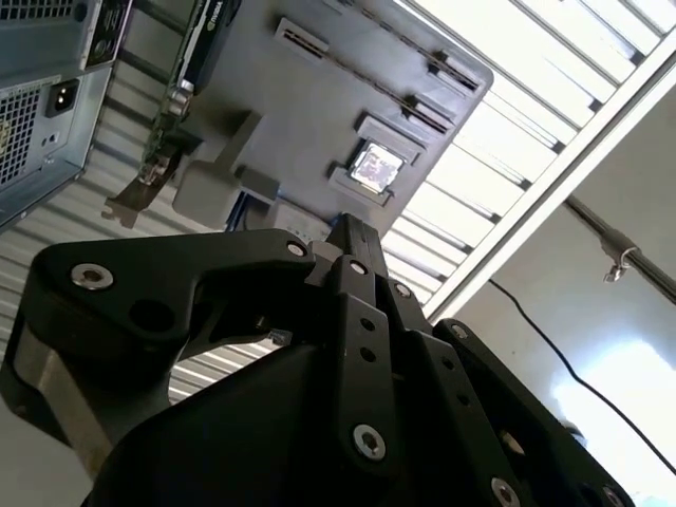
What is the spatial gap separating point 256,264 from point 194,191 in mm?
133

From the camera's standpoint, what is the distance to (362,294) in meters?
0.108

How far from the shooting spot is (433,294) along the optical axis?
0.433m

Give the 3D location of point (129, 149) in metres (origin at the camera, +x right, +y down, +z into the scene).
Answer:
(-0.175, -0.087, 0.349)

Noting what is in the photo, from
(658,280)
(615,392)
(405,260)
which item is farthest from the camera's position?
(615,392)

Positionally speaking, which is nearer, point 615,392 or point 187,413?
point 187,413

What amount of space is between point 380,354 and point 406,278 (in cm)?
34.4

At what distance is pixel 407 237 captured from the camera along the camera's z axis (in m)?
0.396

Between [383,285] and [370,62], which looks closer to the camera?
[383,285]

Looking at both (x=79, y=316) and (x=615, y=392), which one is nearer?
(x=79, y=316)

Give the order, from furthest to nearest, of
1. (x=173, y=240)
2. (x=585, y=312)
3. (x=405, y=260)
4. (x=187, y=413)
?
(x=585, y=312)
(x=405, y=260)
(x=173, y=240)
(x=187, y=413)

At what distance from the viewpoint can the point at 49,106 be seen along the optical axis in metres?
0.276

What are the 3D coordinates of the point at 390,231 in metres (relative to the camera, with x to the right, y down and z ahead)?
(0.050, -0.019, 0.392)

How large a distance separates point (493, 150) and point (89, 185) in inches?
13.86

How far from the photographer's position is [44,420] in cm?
7.7

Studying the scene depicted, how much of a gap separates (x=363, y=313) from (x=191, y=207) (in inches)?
6.05

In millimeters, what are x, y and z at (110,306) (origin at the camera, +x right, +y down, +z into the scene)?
(-36, 9, 66)

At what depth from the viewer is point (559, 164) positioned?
0.359 meters

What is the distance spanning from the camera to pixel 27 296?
0.223 feet

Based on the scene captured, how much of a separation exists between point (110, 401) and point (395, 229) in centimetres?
34.1

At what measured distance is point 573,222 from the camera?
1.328 metres

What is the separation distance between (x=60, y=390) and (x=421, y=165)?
1.039 ft

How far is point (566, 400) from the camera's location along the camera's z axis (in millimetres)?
1791
